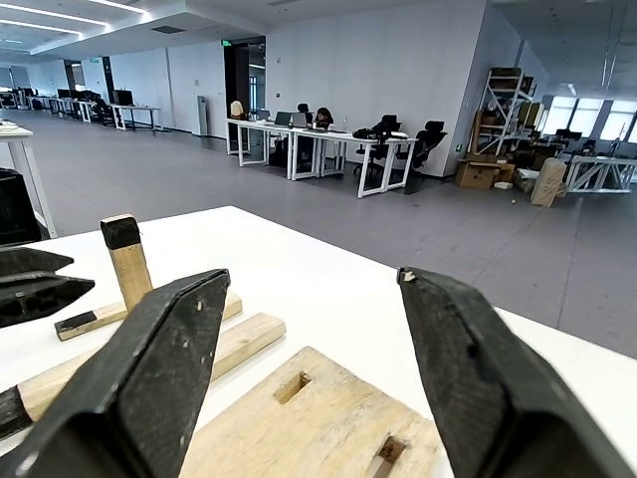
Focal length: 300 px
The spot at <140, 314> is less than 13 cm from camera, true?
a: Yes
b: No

a

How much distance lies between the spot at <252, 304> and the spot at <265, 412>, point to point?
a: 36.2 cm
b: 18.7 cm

b

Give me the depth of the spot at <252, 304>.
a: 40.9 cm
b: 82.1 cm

a

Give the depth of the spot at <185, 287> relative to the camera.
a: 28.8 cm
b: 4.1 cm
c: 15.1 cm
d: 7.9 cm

d

